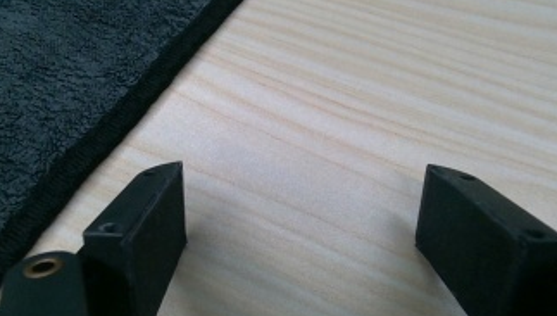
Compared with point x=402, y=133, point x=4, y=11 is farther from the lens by 1.0 in.
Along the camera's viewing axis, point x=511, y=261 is 2.4 in out.
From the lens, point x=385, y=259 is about 4.1 in away.
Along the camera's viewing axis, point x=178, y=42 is 5.7 in out.
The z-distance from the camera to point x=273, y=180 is 4.6 in.
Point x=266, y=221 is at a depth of 4.3 in.
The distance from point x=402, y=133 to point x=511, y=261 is 2.8 in.
